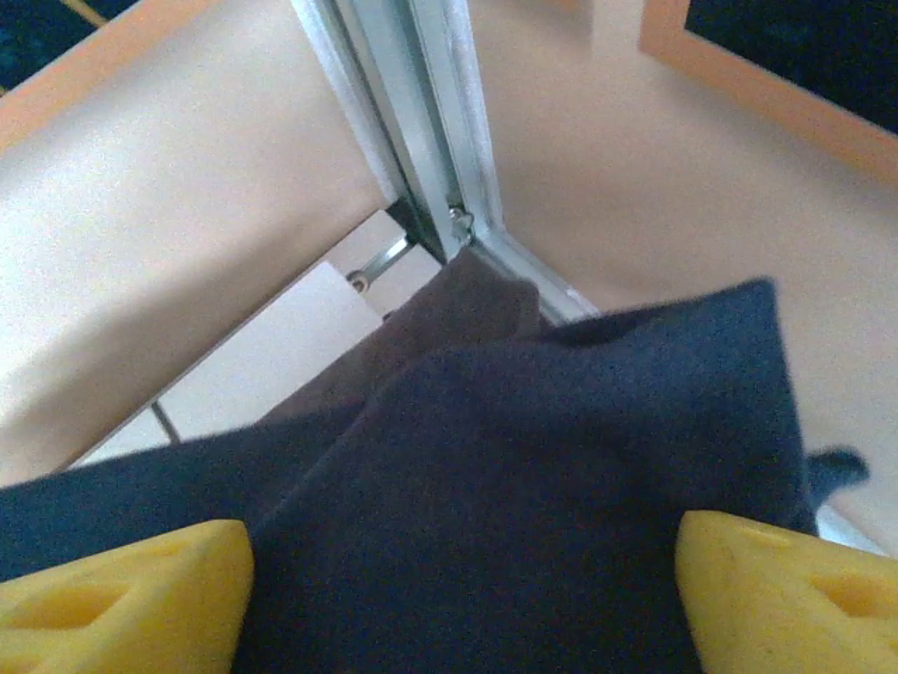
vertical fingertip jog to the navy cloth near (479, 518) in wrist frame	0.004 m up.
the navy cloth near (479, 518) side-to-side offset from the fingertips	0.003 m right.
